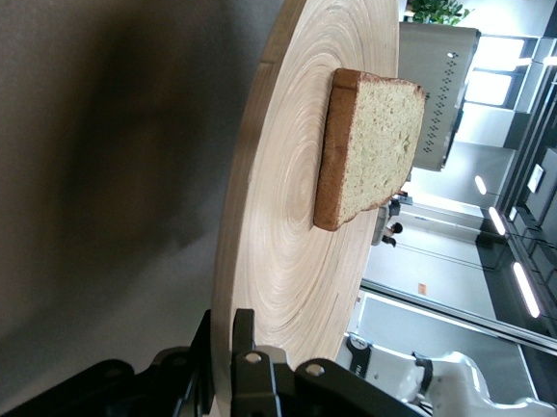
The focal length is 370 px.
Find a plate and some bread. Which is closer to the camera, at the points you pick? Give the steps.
Plate: at (277, 204), depth ≈ 19.7 cm
Bread: at (374, 146), depth ≈ 26.4 cm
Comparison: 19.7 < 26.4
Answer: plate
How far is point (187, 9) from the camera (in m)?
0.169
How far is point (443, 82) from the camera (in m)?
0.621
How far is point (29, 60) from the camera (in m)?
0.106
